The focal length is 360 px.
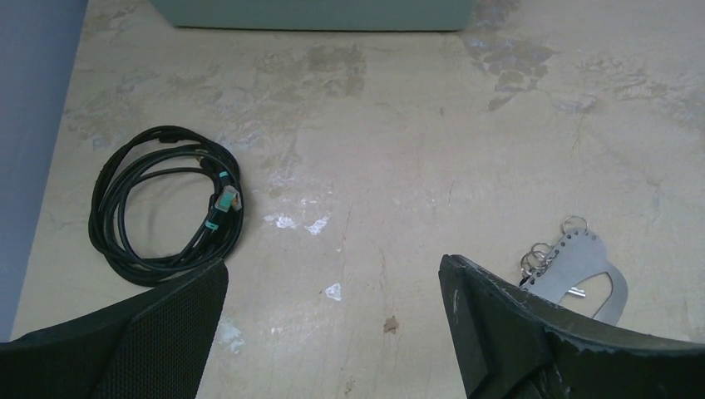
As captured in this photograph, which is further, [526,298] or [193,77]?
[193,77]

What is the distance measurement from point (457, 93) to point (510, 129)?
7.3 cm

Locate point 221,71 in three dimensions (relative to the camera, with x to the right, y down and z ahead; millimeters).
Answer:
(-175, -168, 456)

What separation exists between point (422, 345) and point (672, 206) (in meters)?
0.286

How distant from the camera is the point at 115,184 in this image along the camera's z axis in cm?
39.7

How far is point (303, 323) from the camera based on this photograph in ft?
1.133

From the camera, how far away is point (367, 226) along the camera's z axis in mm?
372

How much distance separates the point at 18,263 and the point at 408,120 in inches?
18.28

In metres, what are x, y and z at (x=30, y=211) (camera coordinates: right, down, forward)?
(-0.383, 0.010, 0.413)

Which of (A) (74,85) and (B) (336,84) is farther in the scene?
(A) (74,85)

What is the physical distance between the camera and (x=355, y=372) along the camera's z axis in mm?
327

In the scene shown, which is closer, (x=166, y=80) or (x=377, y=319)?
(x=377, y=319)

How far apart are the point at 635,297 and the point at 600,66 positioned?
0.263m

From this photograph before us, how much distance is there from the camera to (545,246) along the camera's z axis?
0.350 meters

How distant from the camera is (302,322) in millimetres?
345

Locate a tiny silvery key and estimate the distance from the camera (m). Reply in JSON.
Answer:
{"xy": [577, 292], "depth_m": 0.333}

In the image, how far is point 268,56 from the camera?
458mm

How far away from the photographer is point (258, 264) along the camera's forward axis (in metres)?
0.368
